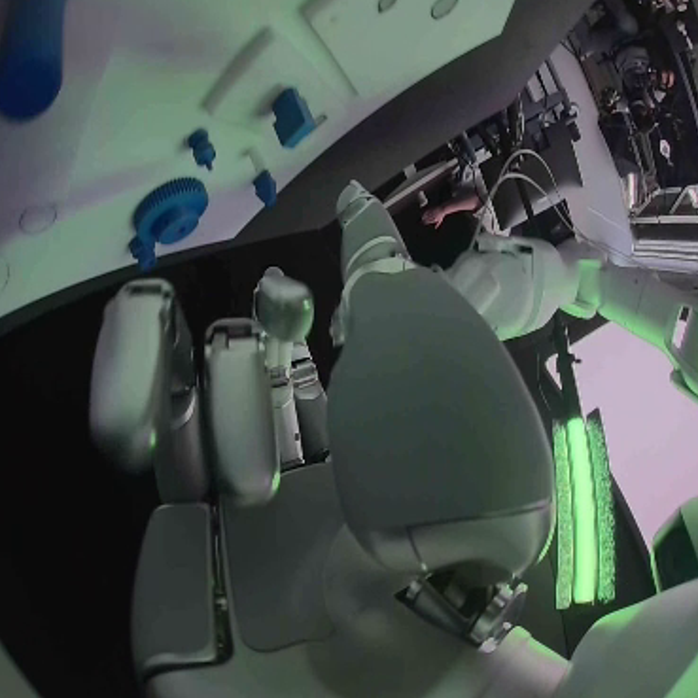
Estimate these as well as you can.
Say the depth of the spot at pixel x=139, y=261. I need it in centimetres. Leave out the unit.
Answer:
16.3
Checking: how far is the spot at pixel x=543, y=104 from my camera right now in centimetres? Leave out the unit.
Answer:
76.6
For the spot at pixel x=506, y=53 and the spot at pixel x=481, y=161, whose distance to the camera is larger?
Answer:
spot at pixel x=481, y=161
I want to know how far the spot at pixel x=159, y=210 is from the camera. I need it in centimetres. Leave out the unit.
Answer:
13.7
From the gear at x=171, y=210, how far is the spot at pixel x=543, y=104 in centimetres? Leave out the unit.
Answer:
149.1
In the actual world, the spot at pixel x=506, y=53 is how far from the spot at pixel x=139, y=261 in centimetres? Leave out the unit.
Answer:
44.2
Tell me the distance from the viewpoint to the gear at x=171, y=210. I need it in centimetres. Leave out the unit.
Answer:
14.4
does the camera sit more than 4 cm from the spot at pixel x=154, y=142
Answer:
Yes.
